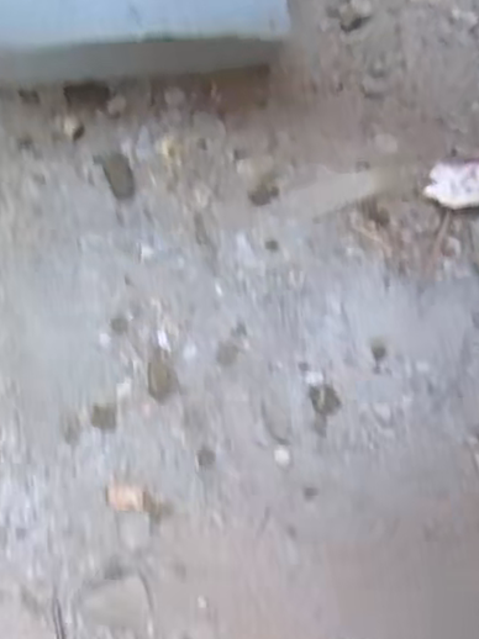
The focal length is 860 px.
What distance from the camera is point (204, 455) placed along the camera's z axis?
0.470 metres

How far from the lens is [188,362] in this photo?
48.7cm

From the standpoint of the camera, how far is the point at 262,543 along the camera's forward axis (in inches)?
18.22

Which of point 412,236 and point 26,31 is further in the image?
point 412,236

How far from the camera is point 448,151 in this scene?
553 millimetres

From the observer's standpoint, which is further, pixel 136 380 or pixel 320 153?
pixel 320 153

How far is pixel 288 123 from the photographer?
547 mm

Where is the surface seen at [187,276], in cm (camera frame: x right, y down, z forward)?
(-3.1, -2.5, 50.3)

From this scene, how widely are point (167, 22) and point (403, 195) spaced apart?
6.83 inches

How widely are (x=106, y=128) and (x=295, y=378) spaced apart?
0.195m

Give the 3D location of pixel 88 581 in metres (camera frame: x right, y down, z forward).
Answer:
(-0.080, 0.138, 0.440)

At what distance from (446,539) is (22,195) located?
0.315 meters

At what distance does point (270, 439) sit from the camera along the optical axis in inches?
18.75

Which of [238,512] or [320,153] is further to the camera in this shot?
[320,153]

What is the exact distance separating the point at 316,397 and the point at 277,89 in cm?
20.0

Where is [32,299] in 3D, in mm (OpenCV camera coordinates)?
(-120, -12, 487)

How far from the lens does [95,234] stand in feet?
1.645

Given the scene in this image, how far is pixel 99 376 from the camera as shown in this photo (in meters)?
0.475

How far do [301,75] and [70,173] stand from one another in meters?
0.158

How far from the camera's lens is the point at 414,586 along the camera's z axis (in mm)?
467

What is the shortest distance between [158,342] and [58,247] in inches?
3.23
